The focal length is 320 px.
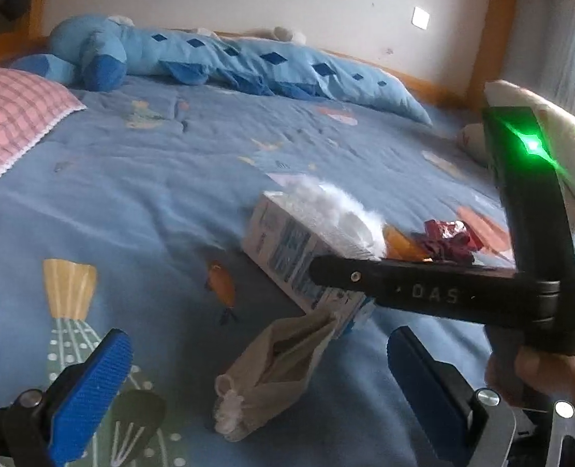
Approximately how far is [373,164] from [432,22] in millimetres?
1167

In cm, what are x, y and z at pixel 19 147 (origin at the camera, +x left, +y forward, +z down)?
(35.0, 29.8, -11.9)

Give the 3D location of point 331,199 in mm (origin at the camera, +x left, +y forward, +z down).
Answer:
(-42, 299, -32)

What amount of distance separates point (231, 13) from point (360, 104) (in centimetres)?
57.9

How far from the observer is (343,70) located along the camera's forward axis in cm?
99.3

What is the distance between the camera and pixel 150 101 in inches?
25.89

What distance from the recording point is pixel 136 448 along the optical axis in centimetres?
11.4

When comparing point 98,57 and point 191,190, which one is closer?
point 191,190

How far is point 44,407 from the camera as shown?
0.054 m

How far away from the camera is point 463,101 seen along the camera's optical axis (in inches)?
55.47

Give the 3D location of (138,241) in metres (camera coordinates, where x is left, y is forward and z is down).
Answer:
(0.121, 0.241, 0.006)

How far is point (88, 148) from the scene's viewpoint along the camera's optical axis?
0.381m

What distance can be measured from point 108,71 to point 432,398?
912 mm

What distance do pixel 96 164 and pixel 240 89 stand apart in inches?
26.58

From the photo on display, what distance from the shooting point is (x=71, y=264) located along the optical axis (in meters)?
0.188

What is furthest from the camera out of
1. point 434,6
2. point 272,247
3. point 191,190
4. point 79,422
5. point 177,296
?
point 434,6

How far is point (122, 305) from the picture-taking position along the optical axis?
0.182m

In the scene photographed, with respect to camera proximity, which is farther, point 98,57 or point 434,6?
point 434,6

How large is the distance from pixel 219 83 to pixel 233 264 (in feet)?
2.730

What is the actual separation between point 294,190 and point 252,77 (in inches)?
29.47

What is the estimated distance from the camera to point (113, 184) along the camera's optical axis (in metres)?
0.308

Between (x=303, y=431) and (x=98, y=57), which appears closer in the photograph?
(x=303, y=431)

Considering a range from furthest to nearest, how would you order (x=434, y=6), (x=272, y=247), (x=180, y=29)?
(x=434, y=6) > (x=180, y=29) > (x=272, y=247)
